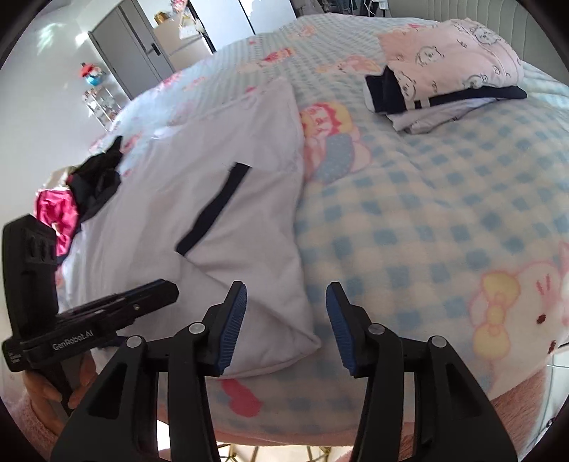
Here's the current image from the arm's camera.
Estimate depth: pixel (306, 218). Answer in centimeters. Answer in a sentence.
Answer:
Relative to the camera, pixel (306, 218) sits at a depth of 17.2 centimeters.
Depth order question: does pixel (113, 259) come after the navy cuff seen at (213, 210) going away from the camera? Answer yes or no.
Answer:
yes
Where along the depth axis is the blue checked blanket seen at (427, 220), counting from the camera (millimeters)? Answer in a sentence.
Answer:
Seen from the camera, the blue checked blanket seen at (427, 220) lies at a depth of 129 millimeters.
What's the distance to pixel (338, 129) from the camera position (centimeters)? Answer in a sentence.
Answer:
Looking through the camera, pixel (338, 129) is about 24.2 centimeters away.
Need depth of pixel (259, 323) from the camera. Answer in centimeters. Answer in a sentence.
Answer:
From the lens, pixel (259, 323) is about 13.7 centimeters away.
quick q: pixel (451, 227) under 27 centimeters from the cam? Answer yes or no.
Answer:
yes
